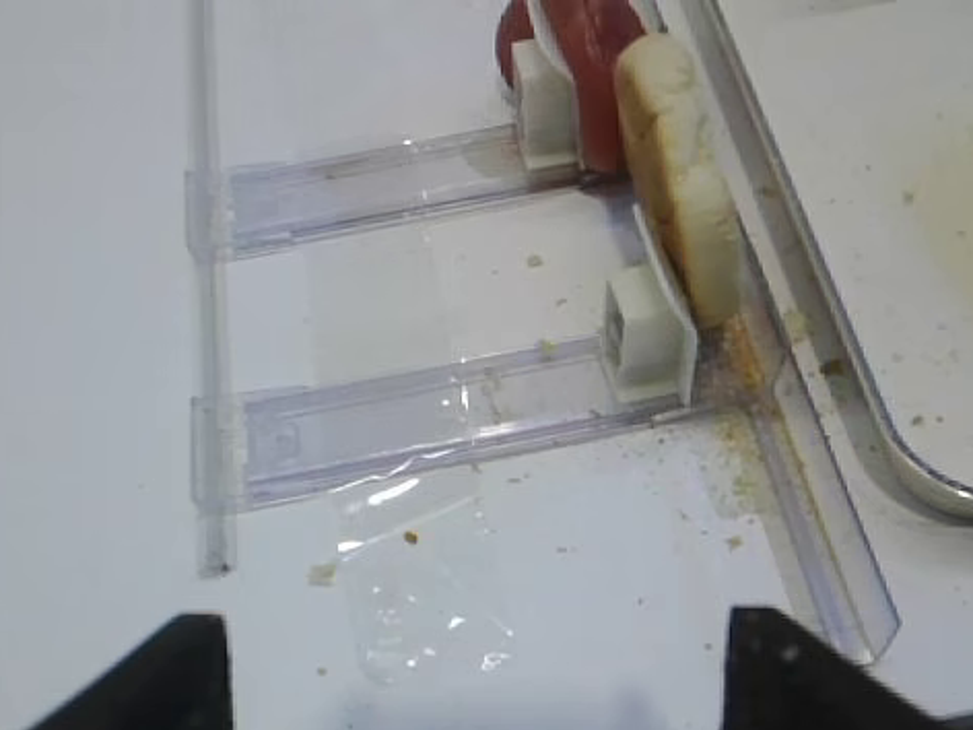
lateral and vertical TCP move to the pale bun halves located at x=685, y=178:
5 cm right; 4 cm up
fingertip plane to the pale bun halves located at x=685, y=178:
16 cm
